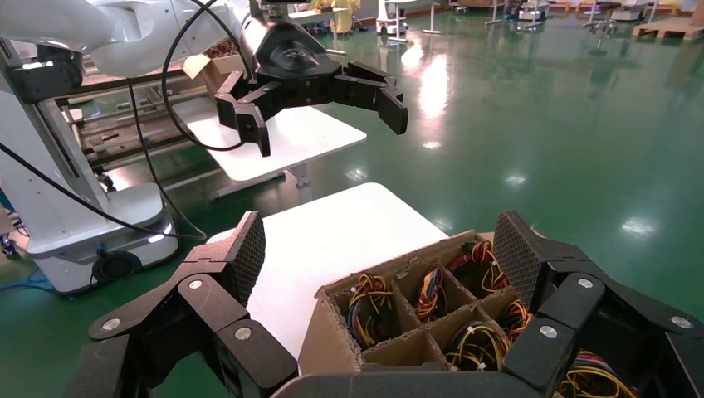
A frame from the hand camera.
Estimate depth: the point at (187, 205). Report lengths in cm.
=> 226.4 centimetres.
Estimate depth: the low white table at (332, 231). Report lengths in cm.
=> 97.7 centimetres.
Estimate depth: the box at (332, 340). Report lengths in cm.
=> 42.4 centimetres.
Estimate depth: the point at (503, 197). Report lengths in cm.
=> 221.7 centimetres.
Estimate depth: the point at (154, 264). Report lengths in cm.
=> 179.9 centimetres.
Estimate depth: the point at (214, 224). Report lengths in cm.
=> 209.1 centimetres.
